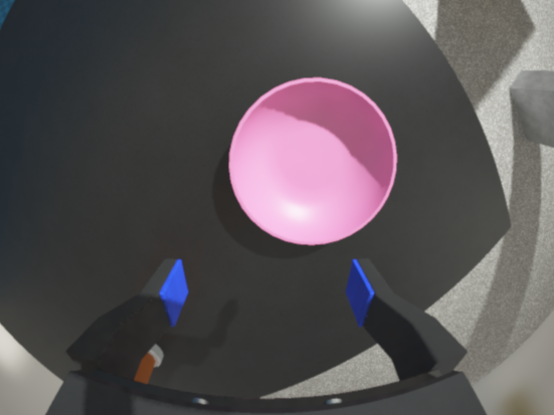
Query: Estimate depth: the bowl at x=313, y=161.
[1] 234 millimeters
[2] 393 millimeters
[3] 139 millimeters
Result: 1
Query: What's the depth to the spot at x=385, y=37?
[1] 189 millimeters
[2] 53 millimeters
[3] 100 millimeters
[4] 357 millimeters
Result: 1
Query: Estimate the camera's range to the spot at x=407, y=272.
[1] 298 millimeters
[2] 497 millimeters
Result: 1
